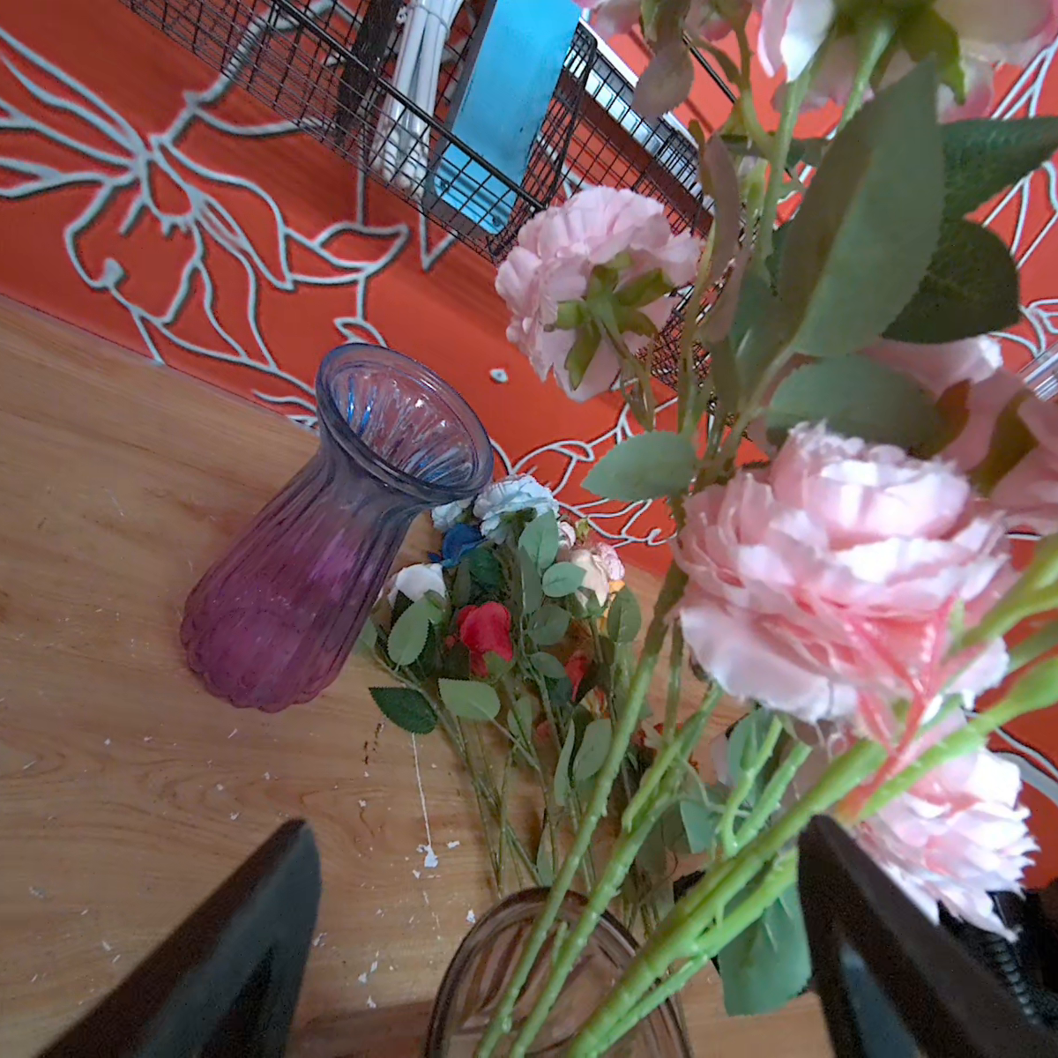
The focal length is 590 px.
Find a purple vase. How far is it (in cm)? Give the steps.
Pixel: (279, 607)
Endpoints: (242, 706), (433, 373)
Apparent span = √((433 - 242)² + (706 - 373)²) = 384 px
Real span ≈ 22.9 cm
Distance from the camera = focal length · real span / apparent span = 590 · 22.9 / 384 = 35.2 cm
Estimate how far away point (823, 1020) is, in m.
0.078
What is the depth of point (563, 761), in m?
0.436
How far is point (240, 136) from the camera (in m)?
0.443
